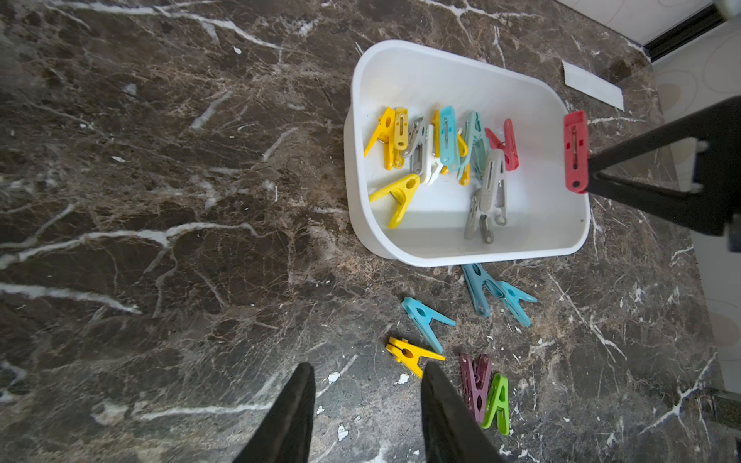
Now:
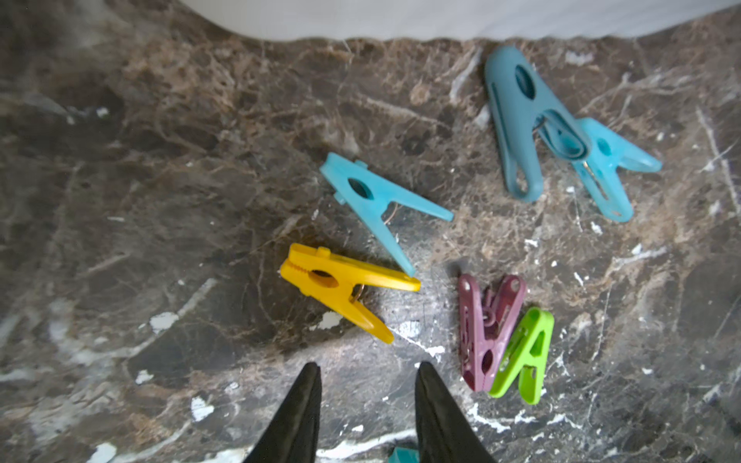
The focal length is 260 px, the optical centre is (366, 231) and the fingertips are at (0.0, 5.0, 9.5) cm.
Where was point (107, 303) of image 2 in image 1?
[313, 366]
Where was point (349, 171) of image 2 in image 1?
[415, 304]
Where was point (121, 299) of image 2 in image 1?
[319, 365]
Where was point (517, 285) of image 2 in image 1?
[487, 360]
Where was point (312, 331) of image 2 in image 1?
[395, 385]
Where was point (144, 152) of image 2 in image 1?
[338, 297]
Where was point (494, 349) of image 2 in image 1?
[482, 395]
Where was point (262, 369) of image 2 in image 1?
[372, 407]
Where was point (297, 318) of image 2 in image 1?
[389, 377]
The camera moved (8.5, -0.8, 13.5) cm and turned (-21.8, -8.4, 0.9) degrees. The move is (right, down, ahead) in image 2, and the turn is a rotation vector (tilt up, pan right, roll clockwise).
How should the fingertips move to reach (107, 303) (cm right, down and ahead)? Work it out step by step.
In image 1: (313, 366)
Lens distortion: small
Without the rotation = (313, 366) rotated by (21.8, 8.4, -0.9) degrees = (357, 256)
Disparity in x = 357 - 107 = 250 px
Pixels from centre = 357 - 366 = -9 px
Depth = (focal length × move right - pixels from centre × move ahead) / disparity = (260 × 8.5 - (-9) × 13.5) / 250 = (2210 - (-121.5)) / 250 = 2331.5 / 250 = 9.3 cm
Right of the camera ≈ -9.3 cm
Down from the camera ≈ 2.4 cm
From the fingertips = (right, down, depth) - fingertips = (-9.3, 2.4, 9.3) - (0.0, 5.0, 9.5) = (-9.3, -2.6, -0.2) cm
Between the fingers? no
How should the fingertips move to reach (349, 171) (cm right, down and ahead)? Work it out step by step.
In image 1: (415, 304)
Lens distortion: small
Without the rotation = (415, 304) rotated by (21.8, 8.4, -0.9) degrees = (454, 203)
Disparity in x = 454 - 349 = 105 px
Pixels from centre = 454 - 366 = 88 px
Depth = (focal length × move right - pixels from centre × move ahead) / disparity = (260 × 8.5 - 88 × 13.5) / 105 = (2210 - 1188) / 105 = 1022 / 105 = 9.7 cm
Right of the camera ≈ -0.7 cm
Down from the camera ≈ -2.1 cm
From the fingertips = (right, down, depth) - fingertips = (-0.7, -2.1, 9.7) - (0.0, 5.0, 9.5) = (-0.7, -7.1, 0.2) cm
Between the fingers? no
